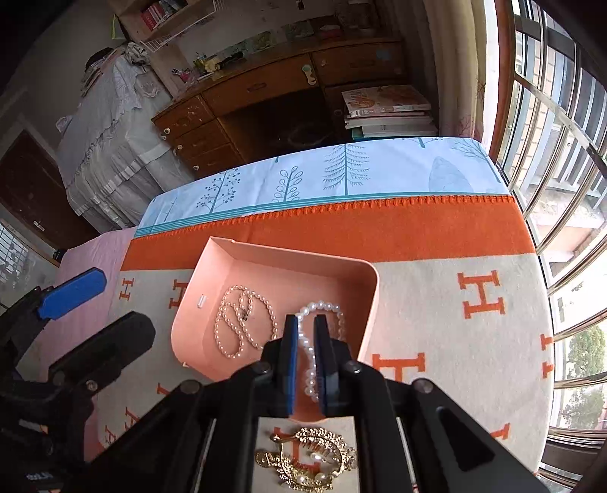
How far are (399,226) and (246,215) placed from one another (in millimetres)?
190

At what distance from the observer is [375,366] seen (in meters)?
0.171

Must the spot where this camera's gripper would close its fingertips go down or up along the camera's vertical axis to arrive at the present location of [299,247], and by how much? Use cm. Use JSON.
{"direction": "up", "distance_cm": 5.1}

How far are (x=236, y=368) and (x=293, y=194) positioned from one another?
0.218 meters

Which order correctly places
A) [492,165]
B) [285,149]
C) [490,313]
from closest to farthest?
[490,313]
[492,165]
[285,149]

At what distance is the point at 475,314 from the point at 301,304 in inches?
6.45

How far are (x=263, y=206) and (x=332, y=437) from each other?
0.898ft

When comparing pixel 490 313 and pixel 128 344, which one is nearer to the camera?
pixel 128 344

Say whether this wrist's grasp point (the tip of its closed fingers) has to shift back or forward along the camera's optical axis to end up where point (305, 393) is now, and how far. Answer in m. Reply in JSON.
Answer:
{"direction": "forward", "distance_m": 0.042}

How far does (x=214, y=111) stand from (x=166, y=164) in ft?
1.562

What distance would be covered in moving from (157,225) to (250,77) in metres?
0.707

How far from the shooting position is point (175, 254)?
317 millimetres

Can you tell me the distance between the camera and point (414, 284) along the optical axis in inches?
7.55

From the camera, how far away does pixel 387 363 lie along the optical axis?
16.9 cm

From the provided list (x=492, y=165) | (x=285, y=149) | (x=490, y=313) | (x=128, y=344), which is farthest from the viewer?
(x=285, y=149)

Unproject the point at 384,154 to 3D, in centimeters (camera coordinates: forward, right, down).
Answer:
(27.9, 10.8, -14.5)

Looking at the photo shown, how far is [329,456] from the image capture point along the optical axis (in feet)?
0.470

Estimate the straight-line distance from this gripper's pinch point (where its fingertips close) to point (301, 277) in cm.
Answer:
10.1

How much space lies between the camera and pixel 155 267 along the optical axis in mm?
323

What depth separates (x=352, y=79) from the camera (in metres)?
0.645

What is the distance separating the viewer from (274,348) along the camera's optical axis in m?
0.092

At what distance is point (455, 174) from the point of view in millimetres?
229

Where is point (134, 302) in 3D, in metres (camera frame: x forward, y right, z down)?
(0.306, -0.283, 0.068)

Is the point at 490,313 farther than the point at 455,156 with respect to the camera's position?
No

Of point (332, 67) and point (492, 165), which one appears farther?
point (332, 67)

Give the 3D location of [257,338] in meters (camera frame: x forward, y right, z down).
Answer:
(0.213, -0.045, 0.074)

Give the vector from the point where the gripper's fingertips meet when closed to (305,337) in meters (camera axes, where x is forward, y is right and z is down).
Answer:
(0.070, 0.000, 0.031)
